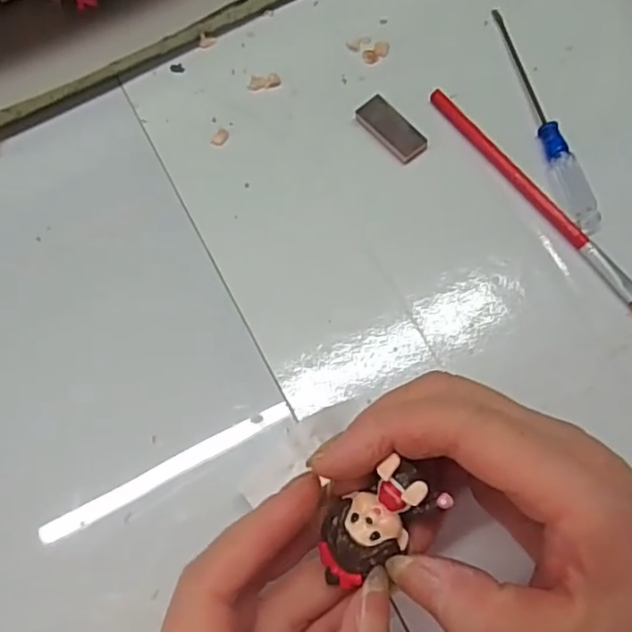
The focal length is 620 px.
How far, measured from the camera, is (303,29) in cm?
31.1

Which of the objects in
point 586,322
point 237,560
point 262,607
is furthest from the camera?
point 586,322

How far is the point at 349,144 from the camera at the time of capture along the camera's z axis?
11.25 inches

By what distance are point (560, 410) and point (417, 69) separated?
0.573ft

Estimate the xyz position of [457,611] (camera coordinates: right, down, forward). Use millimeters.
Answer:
(39, 81, 166)

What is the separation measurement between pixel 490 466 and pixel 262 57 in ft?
0.745

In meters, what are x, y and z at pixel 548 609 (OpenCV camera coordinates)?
(0.063, 0.080, 0.165)

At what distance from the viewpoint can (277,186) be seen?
0.282m

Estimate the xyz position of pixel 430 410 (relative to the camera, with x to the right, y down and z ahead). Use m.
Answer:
(0.033, 0.027, 0.177)

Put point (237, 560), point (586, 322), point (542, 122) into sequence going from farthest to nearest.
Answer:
point (542, 122), point (586, 322), point (237, 560)

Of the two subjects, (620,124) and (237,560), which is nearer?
(237,560)

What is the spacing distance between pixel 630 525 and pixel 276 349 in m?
0.144

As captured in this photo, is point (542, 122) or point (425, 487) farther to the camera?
point (542, 122)

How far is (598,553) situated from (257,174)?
203mm

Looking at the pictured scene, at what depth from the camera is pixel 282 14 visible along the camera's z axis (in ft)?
1.029

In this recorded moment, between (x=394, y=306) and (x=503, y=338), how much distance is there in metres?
0.048

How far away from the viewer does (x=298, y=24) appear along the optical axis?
1.022 ft

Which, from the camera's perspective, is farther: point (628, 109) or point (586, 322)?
point (628, 109)

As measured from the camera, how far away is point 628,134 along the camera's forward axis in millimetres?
290

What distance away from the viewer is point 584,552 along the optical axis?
0.169 metres

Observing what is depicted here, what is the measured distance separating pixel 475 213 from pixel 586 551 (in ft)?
0.512

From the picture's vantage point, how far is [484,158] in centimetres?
28.4

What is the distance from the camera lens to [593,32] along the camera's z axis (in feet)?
1.022
